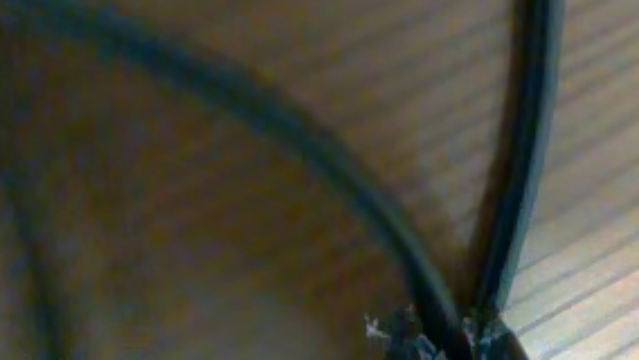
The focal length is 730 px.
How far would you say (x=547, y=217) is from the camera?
0.099 m

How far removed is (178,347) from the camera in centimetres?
9.7

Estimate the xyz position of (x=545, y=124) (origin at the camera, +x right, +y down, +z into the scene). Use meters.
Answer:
(0.030, -0.007, 0.094)

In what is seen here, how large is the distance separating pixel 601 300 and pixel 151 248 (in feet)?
0.207

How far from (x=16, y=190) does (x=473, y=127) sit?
54mm

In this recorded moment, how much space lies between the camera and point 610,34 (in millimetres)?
92

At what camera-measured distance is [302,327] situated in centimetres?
9.8

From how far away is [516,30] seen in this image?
0.090 m

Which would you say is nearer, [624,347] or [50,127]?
[50,127]

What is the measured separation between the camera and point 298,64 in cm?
8.8

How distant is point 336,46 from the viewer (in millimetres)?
88

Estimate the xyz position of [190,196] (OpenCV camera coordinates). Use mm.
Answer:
(-15, 2, 91)

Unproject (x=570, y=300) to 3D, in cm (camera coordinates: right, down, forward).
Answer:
(3.7, 1.8, 10.3)

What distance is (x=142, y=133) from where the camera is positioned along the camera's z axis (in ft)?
0.289

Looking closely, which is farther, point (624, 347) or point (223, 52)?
point (624, 347)

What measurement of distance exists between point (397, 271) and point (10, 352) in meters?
0.047

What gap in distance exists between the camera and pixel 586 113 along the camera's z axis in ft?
0.312

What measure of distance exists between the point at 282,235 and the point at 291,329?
0.043 feet

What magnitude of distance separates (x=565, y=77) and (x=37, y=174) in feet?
0.214
